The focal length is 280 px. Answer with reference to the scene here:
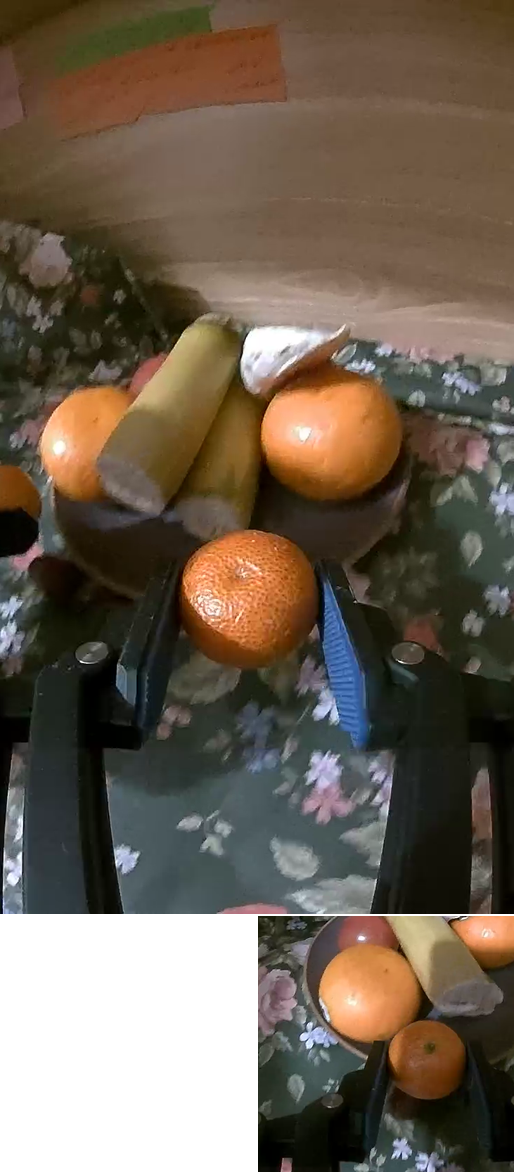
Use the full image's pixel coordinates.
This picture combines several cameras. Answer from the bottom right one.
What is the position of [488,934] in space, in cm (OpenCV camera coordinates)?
(7.6, -8.0, 18.4)

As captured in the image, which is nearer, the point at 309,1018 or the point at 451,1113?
the point at 451,1113

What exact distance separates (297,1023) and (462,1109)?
12.8 centimetres

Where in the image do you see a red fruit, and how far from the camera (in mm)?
(367, 929), 181 mm

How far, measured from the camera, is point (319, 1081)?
0.18m

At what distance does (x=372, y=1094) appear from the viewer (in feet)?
0.30

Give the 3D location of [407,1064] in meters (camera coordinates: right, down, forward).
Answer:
(0.008, 0.008, 0.106)

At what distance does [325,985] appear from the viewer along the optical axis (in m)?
0.15

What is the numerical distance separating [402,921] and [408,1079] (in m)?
0.11

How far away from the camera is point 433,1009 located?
193mm

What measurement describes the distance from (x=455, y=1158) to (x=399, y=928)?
5.77 inches

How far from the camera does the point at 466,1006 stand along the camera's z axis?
15.8 centimetres

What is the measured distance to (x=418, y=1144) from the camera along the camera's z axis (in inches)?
6.17

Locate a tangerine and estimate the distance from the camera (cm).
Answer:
(426, 1059), 10.5 cm

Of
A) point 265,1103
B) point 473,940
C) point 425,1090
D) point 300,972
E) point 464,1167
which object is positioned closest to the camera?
point 425,1090

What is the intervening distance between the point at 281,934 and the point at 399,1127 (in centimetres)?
22.2

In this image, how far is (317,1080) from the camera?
179mm

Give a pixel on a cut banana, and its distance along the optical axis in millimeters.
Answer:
(428,944), 151 millimeters

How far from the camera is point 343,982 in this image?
148 mm

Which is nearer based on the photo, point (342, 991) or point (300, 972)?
point (342, 991)
